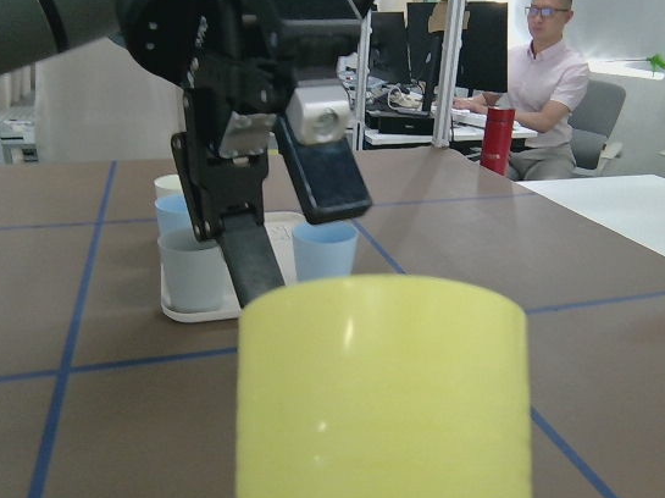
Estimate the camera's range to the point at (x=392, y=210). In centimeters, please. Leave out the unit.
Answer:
98.3
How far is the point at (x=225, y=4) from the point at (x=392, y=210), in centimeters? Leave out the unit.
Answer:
76.1
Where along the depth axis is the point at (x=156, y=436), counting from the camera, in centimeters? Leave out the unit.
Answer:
45.6
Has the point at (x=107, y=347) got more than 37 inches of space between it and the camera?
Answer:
No
